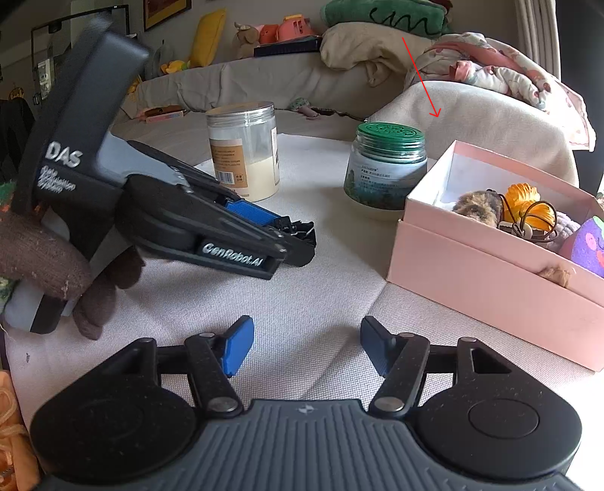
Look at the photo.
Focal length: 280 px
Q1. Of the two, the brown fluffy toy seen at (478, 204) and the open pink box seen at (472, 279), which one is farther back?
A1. the brown fluffy toy

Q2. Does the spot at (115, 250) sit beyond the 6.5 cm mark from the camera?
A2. yep

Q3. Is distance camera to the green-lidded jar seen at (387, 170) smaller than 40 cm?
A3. yep

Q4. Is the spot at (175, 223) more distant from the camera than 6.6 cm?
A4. yep

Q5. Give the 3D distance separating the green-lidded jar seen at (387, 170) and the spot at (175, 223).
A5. 18.6 cm

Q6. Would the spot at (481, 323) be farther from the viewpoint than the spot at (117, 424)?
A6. yep

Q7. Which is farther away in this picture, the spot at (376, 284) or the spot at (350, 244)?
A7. the spot at (350, 244)

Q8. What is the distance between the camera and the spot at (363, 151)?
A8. 24.0 cm

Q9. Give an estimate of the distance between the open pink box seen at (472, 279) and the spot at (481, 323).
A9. 3.7 cm

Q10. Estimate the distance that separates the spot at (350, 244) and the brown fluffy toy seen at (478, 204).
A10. 11.9 cm

